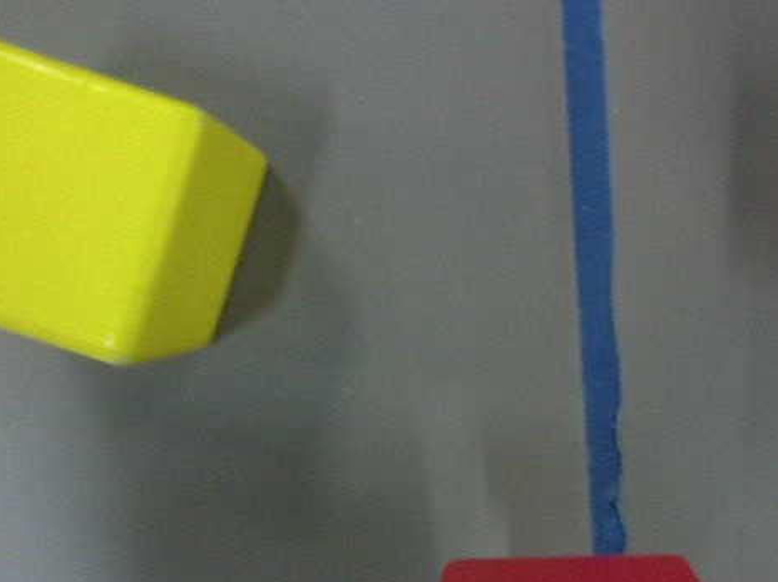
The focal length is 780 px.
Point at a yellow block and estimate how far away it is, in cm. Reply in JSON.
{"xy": [112, 196], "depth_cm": 14.0}
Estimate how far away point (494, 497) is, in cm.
20.1
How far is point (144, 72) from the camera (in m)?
0.18
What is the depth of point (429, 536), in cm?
20.1
